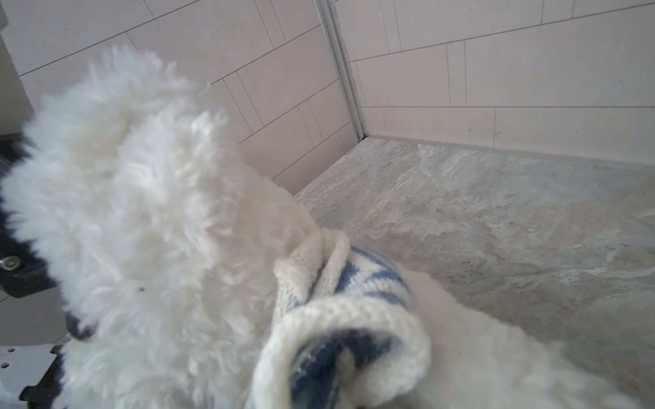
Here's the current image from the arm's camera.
Give me the depth of pixel (103, 102).
In this image, the depth of pixel (103, 102) is roughly 8.1 cm.
what is distance of pixel (637, 43) to the camera
Pixel (637, 43) is at a depth of 36.4 cm.
Which is the far one, pixel (199, 223) or pixel (172, 40)?
Comparing pixel (172, 40) and pixel (199, 223), the more distant object is pixel (172, 40).
Which one is more in the foreground, pixel (29, 228) or pixel (539, 81)?
Looking at pixel (29, 228) and pixel (539, 81), the camera sits closer to pixel (29, 228).
